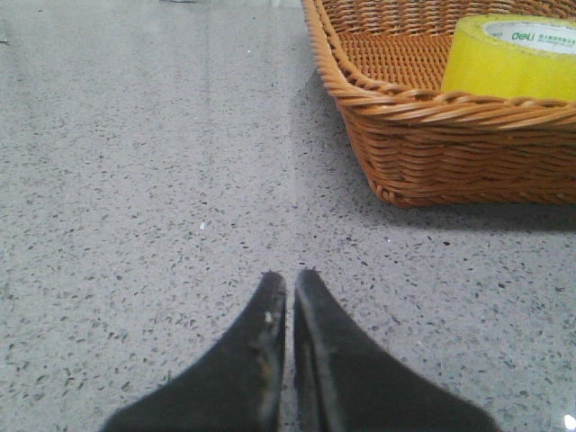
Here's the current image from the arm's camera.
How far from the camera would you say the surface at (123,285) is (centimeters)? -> 17.6 cm
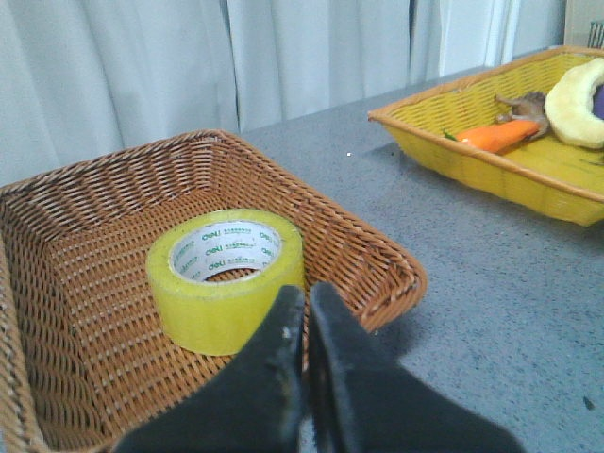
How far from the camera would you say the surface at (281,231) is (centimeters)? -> 34.6 cm
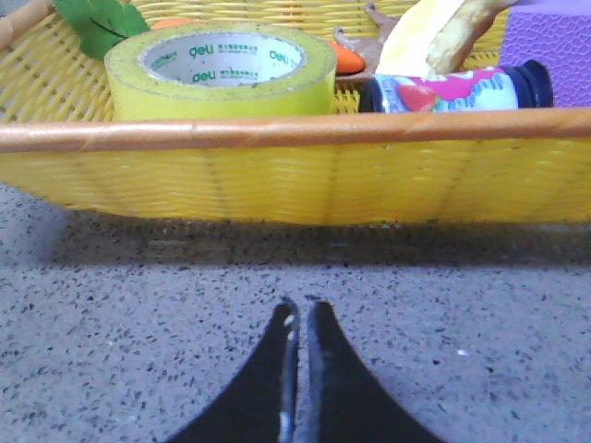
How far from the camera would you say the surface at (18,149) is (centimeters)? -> 14.2 cm
